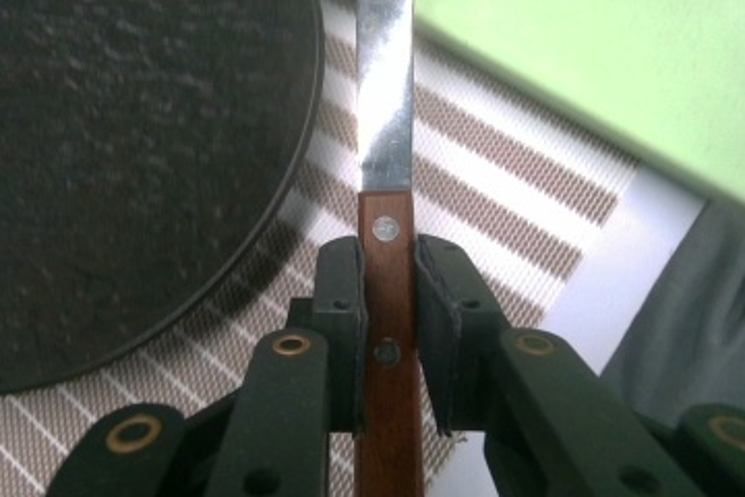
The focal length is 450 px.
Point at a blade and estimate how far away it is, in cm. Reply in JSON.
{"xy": [379, 170], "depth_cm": 9.6}
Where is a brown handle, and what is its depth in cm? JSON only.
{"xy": [388, 460], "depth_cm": 8.5}
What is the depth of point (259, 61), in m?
0.15
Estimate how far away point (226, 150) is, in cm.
14.7
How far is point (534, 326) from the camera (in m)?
0.14
